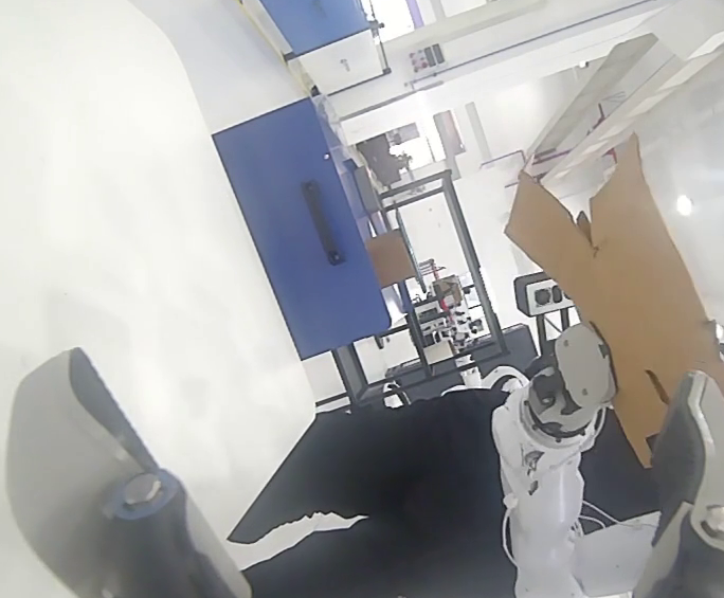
The spot at (613,21) is further than the spot at (241,102) by how much in feet? Round it. Spell it out.
Answer:
six feet
Compute the depth of the spot at (356,368) in camera coordinates. (in feet) Round it. Spell it out.
Answer:
eight feet
I'd like the distance from the camera to the spot at (212,361). (in feet) Round it. Spell it out.
Answer:
two feet
Distance from camera: which is greater, the spot at (414,88) or the spot at (109,74)?
Answer:
the spot at (414,88)
Can you tell if the spot at (572,412) is more than 1.9 feet away from the camera?
Answer:
no
Find the distance between the spot at (356,368) and the spot at (613,21). (in feet) Round it. Spell it out.
Answer:
eighteen feet
